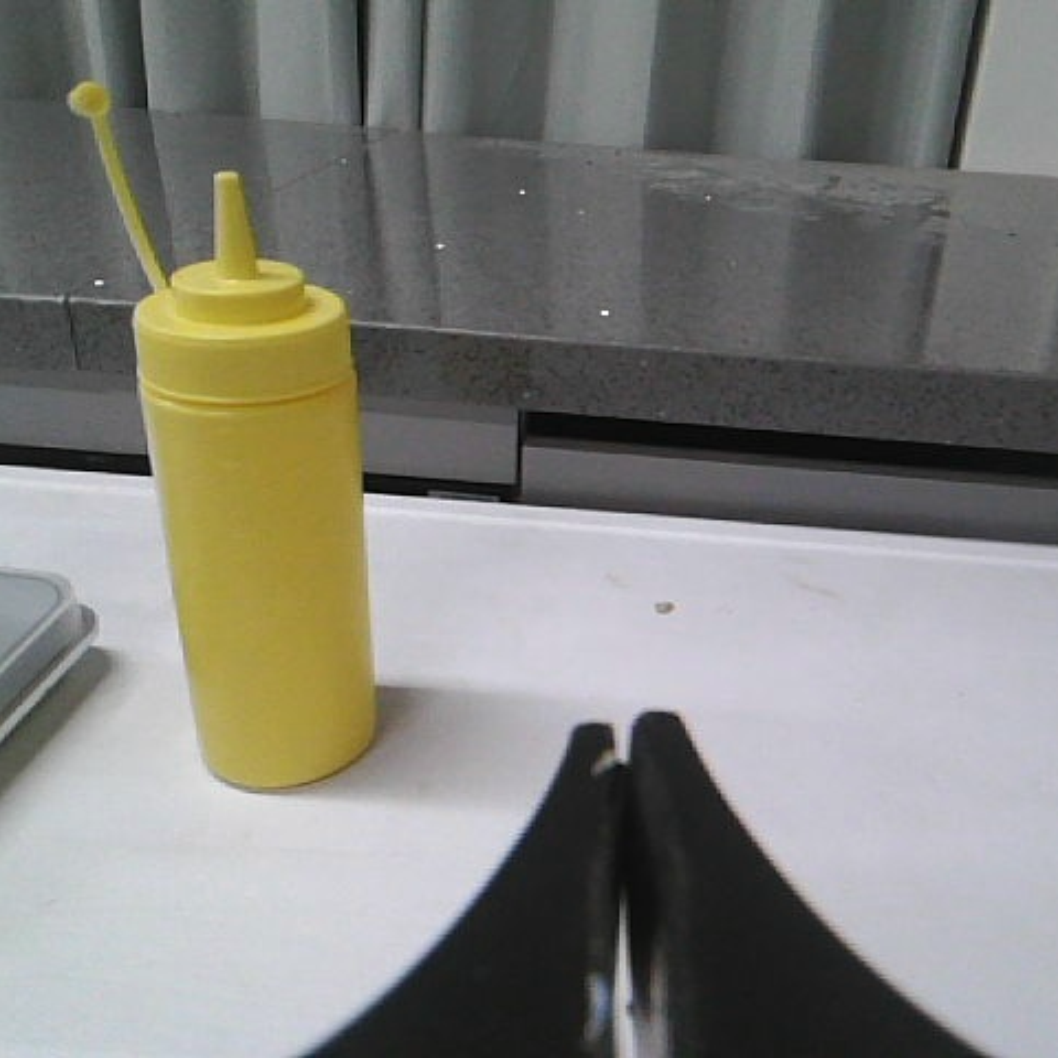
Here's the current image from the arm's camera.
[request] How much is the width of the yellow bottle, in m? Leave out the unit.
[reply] 0.059
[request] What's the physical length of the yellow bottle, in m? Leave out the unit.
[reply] 0.196
